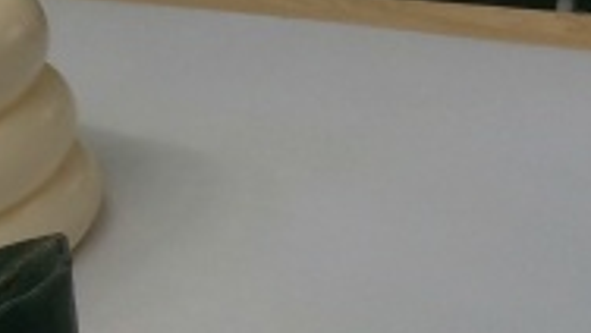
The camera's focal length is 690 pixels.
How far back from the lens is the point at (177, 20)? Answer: 47.1 cm
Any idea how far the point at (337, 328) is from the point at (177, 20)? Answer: 30.6 cm
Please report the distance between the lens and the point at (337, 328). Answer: 22.0 cm
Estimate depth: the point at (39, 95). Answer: 24.4 cm
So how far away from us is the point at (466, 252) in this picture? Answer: 24.2 cm
